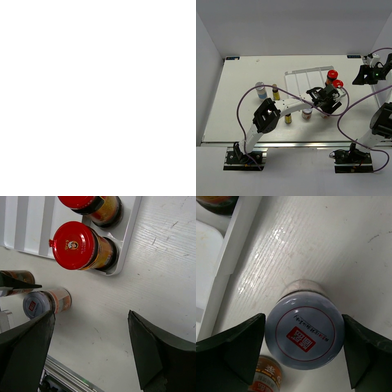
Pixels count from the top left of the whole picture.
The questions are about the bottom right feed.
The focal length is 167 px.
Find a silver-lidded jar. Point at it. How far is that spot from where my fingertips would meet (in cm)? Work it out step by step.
Where the fingertips would meet: pixel (302, 317), depth ≈ 14.9 cm
Silver-lidded jar: pixel (304, 335), depth ≈ 12.2 cm
Forward = object depth - fingertip depth = 12.2 - 14.9 = -2.7 cm
Right of the fingertips ≈ 0.3 cm
Down from the fingertips ≈ 1.0 cm
Total distance = √(forward² + right² + down²) = √((-2.7)² + 0.3² + 1.0²) = 2.9 cm
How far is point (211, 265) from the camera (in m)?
0.198
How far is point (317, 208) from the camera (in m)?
0.191
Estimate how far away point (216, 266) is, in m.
0.163
